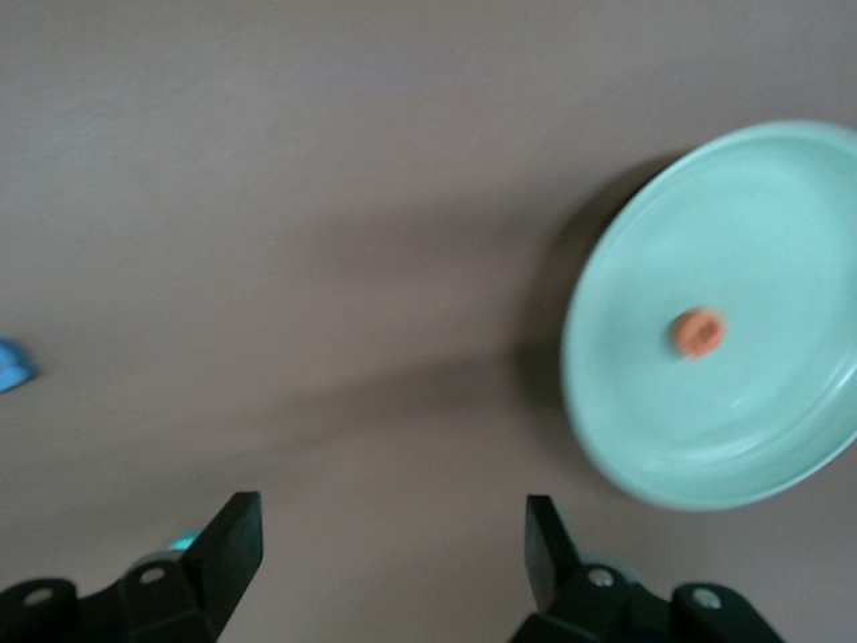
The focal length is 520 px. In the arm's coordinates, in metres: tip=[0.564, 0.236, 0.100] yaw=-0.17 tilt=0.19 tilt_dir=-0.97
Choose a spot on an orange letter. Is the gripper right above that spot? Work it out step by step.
Orange letter: pixel (696, 334)
Where the gripper would land: (381, 389)
Gap right in the picture ≈ 0.165 m
Gap up in the picture ≈ 0.024 m
Picture right, in the arm's axes = (cos(yaw), sin(yaw)) = (cos(-0.17), sin(-0.17)) = (0.986, -0.169)
Picture up, in the arm's axes = (-sin(yaw), cos(yaw)) = (0.169, 0.986)
Move = gap right × picture right + gap up × picture up = 0.165 × (0.986, -0.169) + 0.024 × (0.169, 0.986) = (0.167, -0.004) m
Goal = tip + move = (0.564, 0.236) + (0.167, -0.004) = (0.731, 0.232) m
Length of the move = √(0.167² + (-0.004)²) = 0.167 m
Lined up (within 0.02 m)? 0.167 ≥ 0.02, so no
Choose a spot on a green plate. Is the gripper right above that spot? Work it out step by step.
Green plate: pixel (784, 457)
Where the gripper would land: (381, 389)
Gap right in the picture ≈ 0.228 m
Gap up in the picture ≈ -0.051 m
Picture right, in the arm's axes = (cos(yaw), sin(yaw)) = (cos(-0.17), sin(-0.17)) = (0.986, -0.169)
Picture up, in the arm's axes = (-sin(yaw), cos(yaw)) = (0.169, 0.986)
Move = gap right × picture right + gap up × picture up = 0.228 × (0.986, -0.169) + (-0.051) × (0.169, 0.986) = (0.216, -0.089) m
Goal = tip + move = (0.564, 0.236) + (0.216, -0.089) = (0.780, 0.147) m
Length of the move = √(0.216² + (-0.089)²) = 0.234 m
Lined up (within 0.02 m)? 0.234 ≥ 0.02, so no
